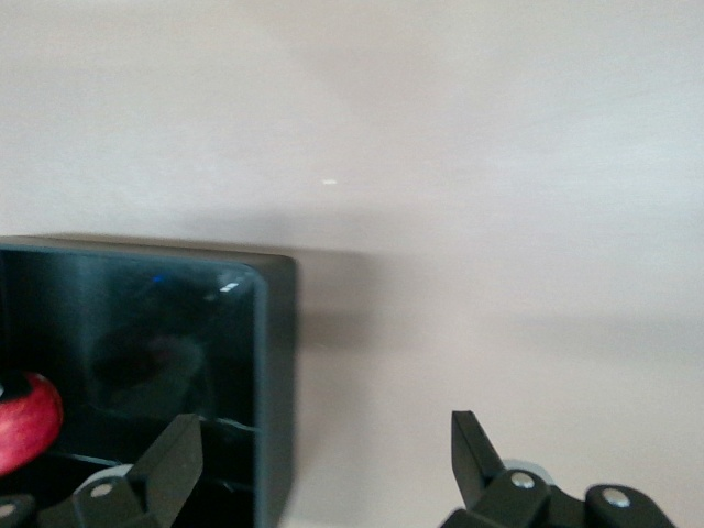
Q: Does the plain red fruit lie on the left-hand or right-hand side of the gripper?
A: Left.
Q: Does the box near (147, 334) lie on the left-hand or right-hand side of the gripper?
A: Left.
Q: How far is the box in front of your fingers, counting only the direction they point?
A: 20.2 cm.
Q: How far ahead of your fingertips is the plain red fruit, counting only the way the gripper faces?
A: 17.1 cm.
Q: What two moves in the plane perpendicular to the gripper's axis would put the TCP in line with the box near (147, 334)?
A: 16.6 cm left, 2.3 cm down.
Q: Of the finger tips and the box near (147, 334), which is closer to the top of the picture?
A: The box near (147, 334).
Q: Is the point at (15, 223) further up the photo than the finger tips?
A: Yes.
